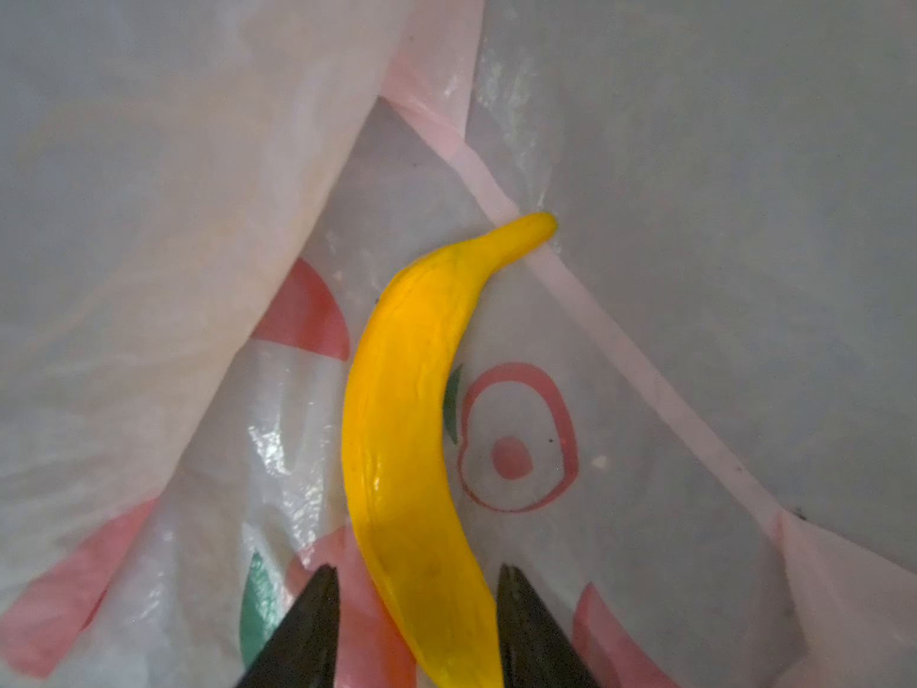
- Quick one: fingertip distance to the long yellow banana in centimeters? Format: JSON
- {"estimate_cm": 6.9}
